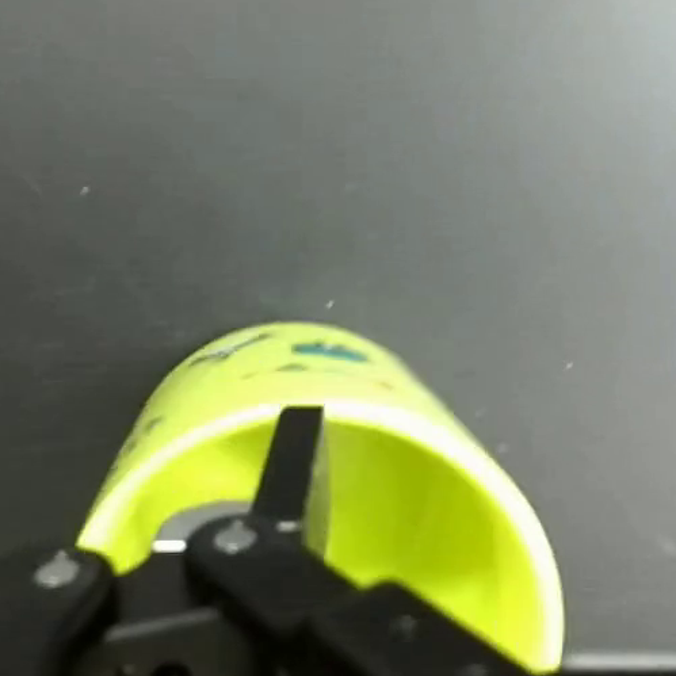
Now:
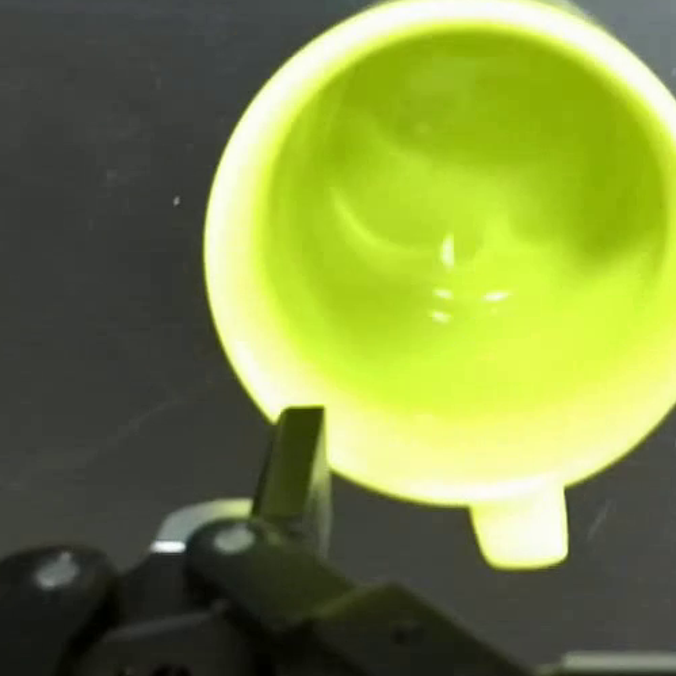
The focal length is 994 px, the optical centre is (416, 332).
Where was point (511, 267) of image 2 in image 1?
hidden
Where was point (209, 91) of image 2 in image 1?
[25, 417]
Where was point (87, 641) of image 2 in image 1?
on the gripper
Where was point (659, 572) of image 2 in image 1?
out of view
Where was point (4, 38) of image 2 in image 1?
out of view
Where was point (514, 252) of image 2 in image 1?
hidden
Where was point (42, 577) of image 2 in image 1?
on the gripper
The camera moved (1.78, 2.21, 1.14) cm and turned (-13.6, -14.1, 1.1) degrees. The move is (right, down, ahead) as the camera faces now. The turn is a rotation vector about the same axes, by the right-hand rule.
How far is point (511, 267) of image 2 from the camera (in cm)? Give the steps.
In image 1: hidden, so can't triangulate
Depth by eye ≈ 25.4 cm
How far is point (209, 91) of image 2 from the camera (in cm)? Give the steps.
In image 1: (25, 417)
Lens distortion: small
Without the rotation = (25, 417) rotated by (13.6, 14.1, -1.1) degrees = (286, 185)
Shift in y = 185 - 91 = 94 px
Pixels from centre = 185 - 332 = -147 px
Depth = (focal length * move down - pixels from centre * move ahead) / shift = (994 * 2.21 - (-147) * 1.14) / 94 = (2196.74 - (-167.58)) / 94 = 2364.32 / 94 = 25.2 cm
